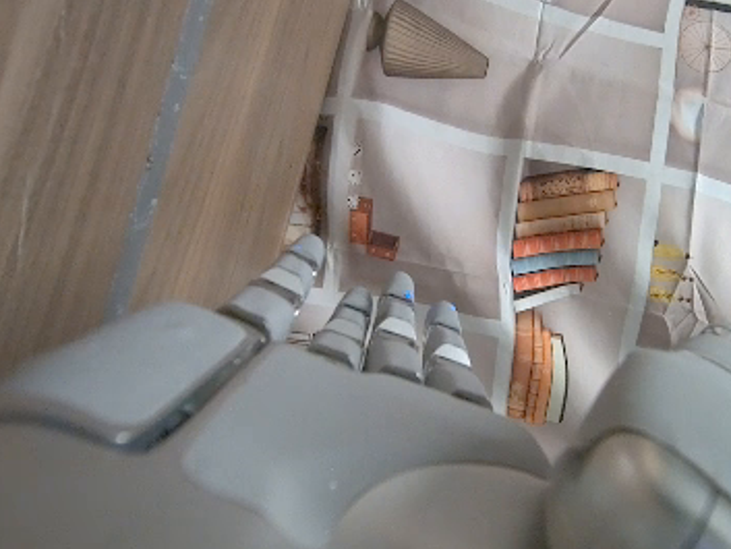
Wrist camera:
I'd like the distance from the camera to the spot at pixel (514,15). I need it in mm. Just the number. 492
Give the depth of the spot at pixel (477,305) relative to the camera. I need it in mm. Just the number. 488
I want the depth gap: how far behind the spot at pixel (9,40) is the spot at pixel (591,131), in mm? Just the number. 314
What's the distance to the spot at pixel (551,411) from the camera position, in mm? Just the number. 498
